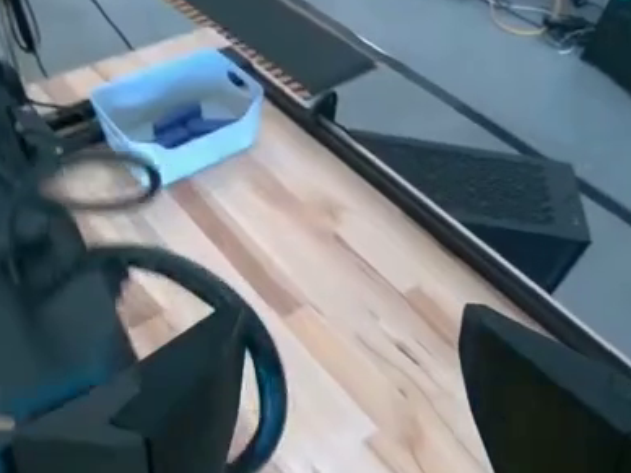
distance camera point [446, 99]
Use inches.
I'd say 96.6 in.
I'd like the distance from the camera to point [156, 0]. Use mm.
I'd estimate 2814 mm.
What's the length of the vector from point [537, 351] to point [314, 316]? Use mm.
507 mm
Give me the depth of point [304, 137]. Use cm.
Somewhere near 78.2 cm.
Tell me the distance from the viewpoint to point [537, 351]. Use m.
Roughly 0.083 m from the viewpoint.
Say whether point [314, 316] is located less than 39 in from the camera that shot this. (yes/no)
Yes
